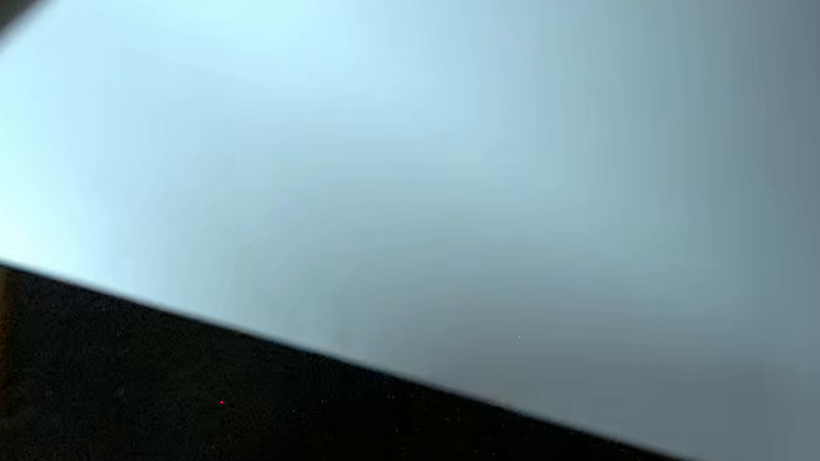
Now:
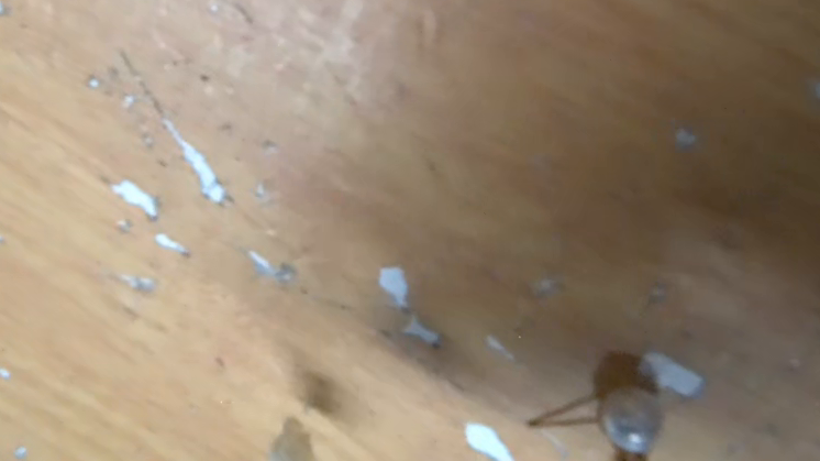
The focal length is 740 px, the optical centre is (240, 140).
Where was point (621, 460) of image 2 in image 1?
out of view
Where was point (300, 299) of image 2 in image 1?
out of view
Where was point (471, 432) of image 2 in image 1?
out of view
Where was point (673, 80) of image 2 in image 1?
out of view
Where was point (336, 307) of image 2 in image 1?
out of view
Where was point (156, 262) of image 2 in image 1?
out of view
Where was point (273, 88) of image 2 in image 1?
out of view
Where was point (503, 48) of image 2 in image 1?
out of view
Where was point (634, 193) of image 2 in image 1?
out of view
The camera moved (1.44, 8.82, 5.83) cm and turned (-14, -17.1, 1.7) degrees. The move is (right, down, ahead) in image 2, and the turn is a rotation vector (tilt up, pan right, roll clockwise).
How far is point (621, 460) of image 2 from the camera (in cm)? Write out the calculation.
Match in image 1: out of view, so can't triangulate
Depth ≈ 10.5 cm
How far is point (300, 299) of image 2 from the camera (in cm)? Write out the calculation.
Match in image 1: out of view, so can't triangulate
Depth ≈ 11.6 cm
